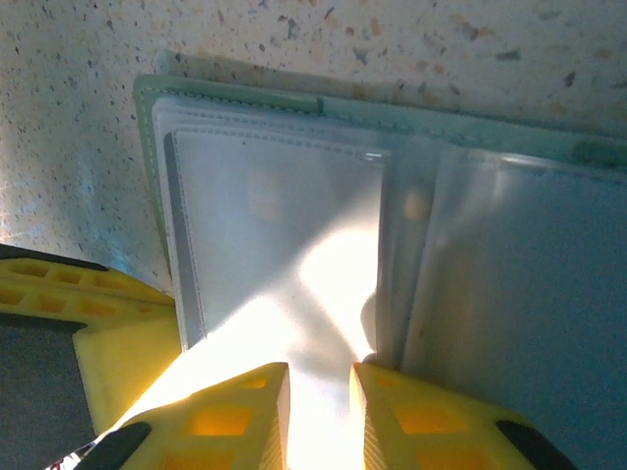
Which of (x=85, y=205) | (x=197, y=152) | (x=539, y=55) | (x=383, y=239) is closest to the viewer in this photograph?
(x=539, y=55)

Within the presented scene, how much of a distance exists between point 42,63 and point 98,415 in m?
0.131

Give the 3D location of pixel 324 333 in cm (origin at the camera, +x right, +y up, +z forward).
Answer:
(0.3, -2.4, 9.5)

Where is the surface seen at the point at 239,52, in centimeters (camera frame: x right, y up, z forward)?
(-1.7, 4.2, 8.9)

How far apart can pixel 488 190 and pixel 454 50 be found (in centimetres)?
2.3

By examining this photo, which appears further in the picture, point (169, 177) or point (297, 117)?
point (169, 177)

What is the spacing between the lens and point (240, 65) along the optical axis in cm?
9.0

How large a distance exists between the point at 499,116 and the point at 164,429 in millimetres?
74

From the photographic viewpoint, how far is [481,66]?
0.061 meters

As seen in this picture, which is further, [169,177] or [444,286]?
[169,177]

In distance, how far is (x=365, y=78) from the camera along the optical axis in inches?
2.87

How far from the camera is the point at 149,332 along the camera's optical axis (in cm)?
11.9

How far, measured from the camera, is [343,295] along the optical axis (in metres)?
0.087

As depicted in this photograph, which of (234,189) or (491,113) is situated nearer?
(491,113)

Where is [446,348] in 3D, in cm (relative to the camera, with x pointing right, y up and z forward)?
(2.7, -2.3, 7.6)

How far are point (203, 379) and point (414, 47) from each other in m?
0.124

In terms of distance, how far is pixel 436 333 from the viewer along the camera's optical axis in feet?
0.252

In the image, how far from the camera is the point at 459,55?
6.2cm

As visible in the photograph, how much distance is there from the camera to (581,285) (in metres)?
0.059

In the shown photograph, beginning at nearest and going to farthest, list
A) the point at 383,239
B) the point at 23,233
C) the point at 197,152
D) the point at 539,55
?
the point at 539,55 → the point at 383,239 → the point at 197,152 → the point at 23,233

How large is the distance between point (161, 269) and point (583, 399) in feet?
0.427

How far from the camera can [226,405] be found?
7.0cm

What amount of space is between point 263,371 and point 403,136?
0.056 metres
